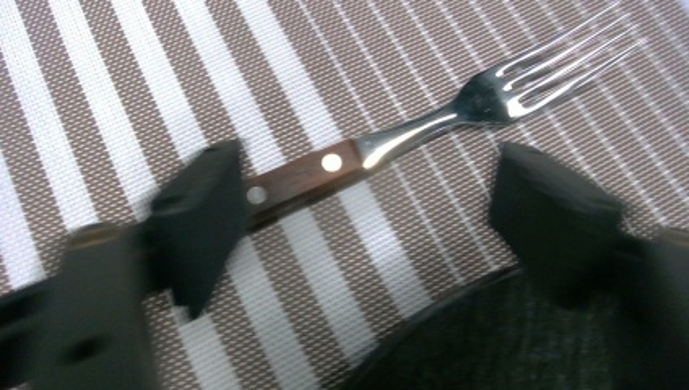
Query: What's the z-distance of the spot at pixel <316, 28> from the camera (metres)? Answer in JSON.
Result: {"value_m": 0.136}
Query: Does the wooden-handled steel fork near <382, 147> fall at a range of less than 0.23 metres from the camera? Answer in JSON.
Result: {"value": true}
